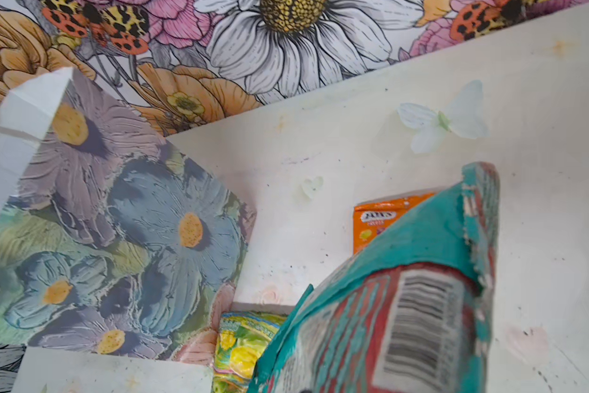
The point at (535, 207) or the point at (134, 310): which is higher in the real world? the point at (134, 310)
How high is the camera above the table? 35.5 centimetres
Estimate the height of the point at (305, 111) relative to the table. 0.0 centimetres
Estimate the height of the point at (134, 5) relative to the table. 20.0 centimetres
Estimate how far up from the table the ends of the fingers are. 25.6 centimetres
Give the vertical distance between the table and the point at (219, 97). 3.0 centimetres
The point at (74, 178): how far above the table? 23.8 centimetres
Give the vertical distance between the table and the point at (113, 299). 17.0 centimetres
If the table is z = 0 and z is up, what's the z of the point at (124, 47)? 16.3 centimetres
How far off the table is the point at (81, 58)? 17.6 centimetres
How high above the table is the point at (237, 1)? 15.0 centimetres
